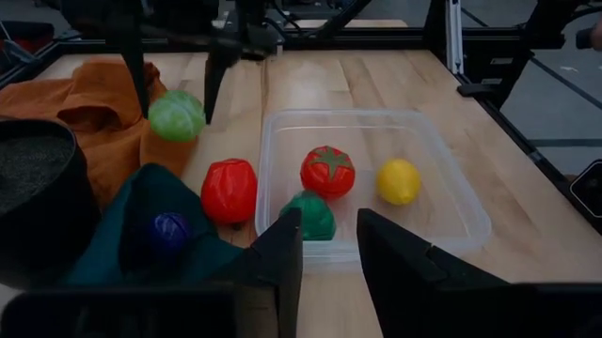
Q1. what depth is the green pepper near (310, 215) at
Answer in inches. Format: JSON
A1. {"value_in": 9.8}

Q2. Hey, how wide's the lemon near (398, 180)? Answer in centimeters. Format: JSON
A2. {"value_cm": 4.3}

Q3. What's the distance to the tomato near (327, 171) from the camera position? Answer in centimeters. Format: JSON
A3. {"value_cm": 28.2}

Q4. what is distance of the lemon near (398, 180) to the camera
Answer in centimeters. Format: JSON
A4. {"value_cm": 28.9}

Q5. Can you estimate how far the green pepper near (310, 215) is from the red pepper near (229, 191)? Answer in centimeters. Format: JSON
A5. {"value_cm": 7.6}

